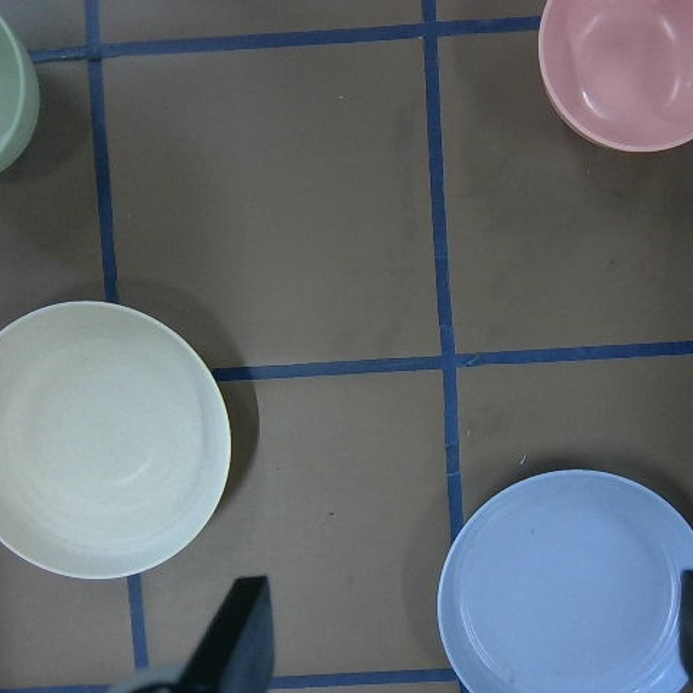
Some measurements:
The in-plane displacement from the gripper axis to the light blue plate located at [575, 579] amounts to 10.1 cm to the right and 15.2 cm down.
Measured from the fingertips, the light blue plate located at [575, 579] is 37.8 cm away.
